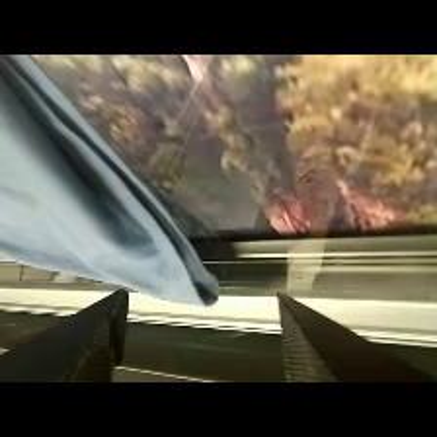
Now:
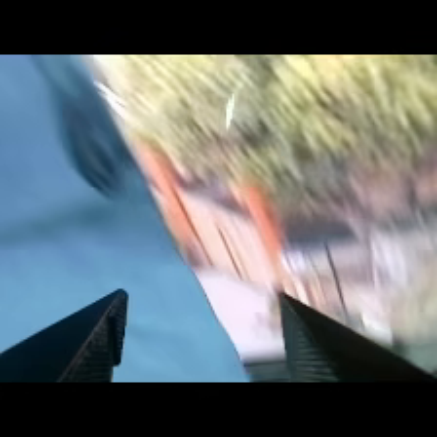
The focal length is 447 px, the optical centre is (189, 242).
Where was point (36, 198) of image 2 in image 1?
out of view
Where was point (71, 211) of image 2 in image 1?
out of view
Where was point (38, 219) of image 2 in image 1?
out of view
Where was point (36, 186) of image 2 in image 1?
out of view
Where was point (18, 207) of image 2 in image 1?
out of view
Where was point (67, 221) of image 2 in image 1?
out of view
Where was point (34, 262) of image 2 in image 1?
out of view
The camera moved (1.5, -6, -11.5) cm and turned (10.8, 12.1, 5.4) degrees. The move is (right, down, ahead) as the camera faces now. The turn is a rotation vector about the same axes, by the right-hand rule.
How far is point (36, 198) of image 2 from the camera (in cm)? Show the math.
Same point in image 1: out of view, so can't triangulate
Depth by eye ≈ 22.5 cm
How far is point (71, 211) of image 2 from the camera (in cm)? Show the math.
Same point in image 1: out of view, so can't triangulate
Depth by eye ≈ 23.0 cm
